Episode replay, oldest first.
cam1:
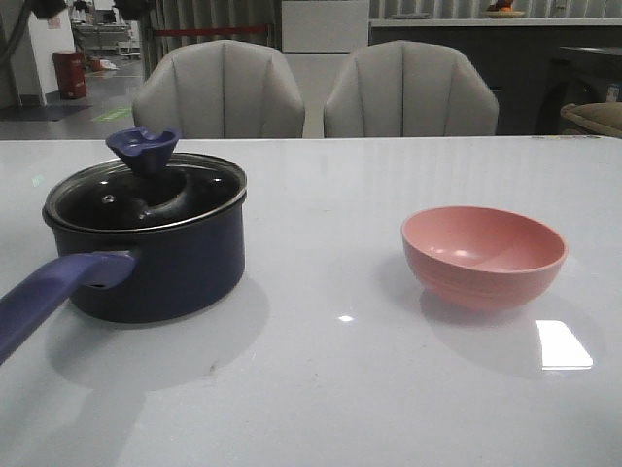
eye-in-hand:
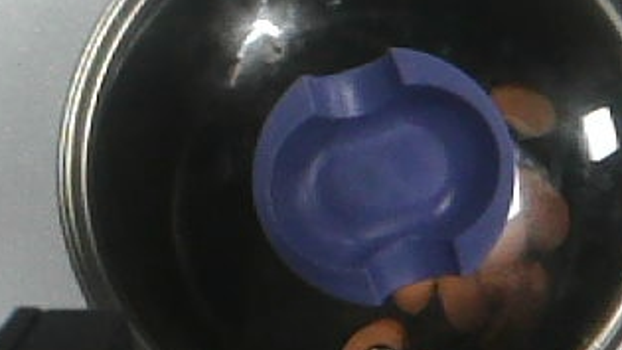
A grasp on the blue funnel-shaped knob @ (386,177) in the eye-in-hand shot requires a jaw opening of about 6 cm.
